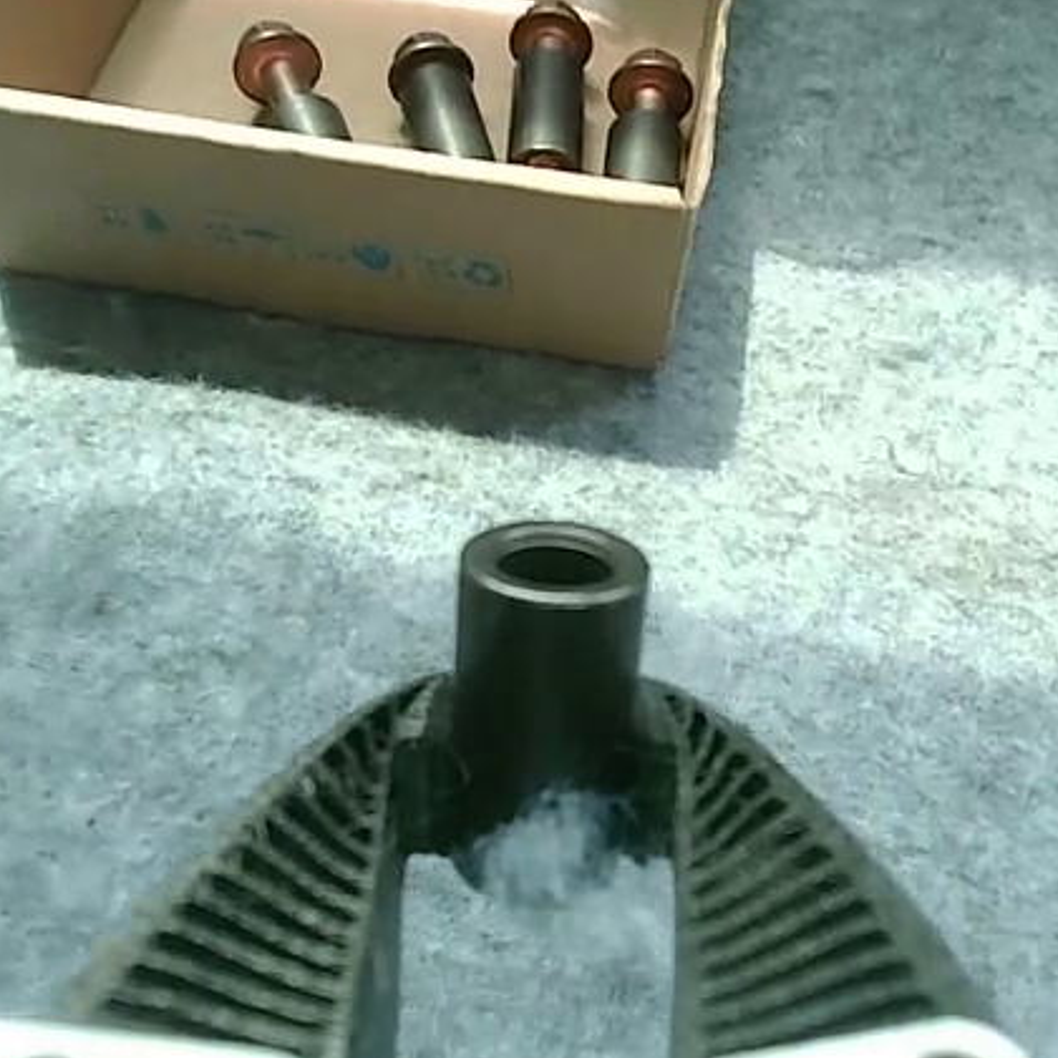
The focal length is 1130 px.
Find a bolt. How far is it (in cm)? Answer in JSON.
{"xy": [275, 61], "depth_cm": 26.7}
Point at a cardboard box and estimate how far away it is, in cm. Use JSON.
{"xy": [56, 74], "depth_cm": 26.9}
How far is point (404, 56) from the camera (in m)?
0.266
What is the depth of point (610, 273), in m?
0.223
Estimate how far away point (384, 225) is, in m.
0.220
